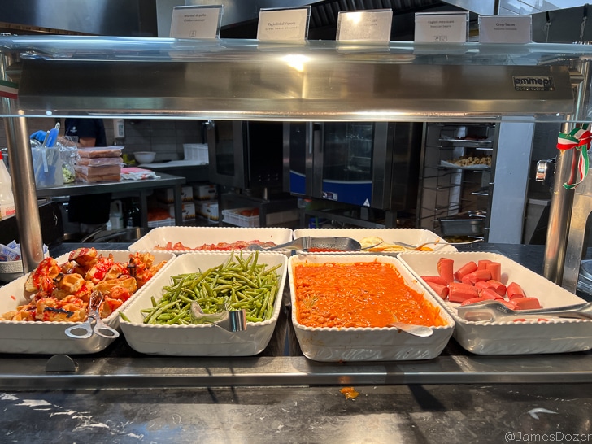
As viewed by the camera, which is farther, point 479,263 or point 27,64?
point 479,263

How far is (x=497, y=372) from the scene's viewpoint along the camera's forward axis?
1.01m

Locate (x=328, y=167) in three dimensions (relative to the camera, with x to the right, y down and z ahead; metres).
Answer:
(0.29, -0.49, 3.73)

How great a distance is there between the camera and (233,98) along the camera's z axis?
3.55ft

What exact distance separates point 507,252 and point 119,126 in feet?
18.3

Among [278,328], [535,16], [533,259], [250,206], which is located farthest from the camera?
[250,206]

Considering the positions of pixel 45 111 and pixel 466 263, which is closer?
pixel 45 111

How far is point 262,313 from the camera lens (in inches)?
45.1

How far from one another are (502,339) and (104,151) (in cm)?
358

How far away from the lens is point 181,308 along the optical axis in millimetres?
1189

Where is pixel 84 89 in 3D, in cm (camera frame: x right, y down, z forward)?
(-53, -33, 106)

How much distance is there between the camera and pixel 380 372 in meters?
1.01

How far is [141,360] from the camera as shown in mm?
1053

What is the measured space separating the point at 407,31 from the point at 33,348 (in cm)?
284

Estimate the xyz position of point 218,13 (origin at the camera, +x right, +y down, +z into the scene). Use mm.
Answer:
(-208, -559, 1126)

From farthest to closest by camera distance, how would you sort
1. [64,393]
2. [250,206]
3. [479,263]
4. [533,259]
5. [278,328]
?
[250,206]
[533,259]
[479,263]
[278,328]
[64,393]

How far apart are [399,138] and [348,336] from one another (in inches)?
100

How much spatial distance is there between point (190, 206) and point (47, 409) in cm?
534

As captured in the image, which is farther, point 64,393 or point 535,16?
point 535,16

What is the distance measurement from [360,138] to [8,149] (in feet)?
8.69

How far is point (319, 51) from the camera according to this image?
3.54 ft

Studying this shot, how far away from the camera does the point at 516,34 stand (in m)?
1.13

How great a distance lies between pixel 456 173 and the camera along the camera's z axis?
362 centimetres
